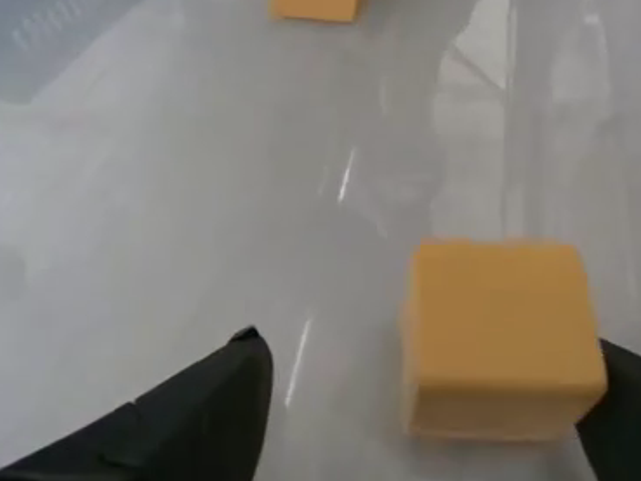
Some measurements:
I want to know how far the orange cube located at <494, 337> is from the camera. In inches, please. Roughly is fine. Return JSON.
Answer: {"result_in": 3}
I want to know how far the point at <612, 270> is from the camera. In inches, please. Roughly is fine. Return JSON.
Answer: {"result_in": 5}
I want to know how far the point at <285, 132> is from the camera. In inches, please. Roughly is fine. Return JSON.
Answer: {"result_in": 6}
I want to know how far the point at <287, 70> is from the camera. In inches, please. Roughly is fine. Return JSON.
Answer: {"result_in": 7}
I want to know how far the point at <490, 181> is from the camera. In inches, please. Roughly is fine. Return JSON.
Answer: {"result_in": 6}
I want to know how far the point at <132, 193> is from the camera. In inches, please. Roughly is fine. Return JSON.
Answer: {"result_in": 6}
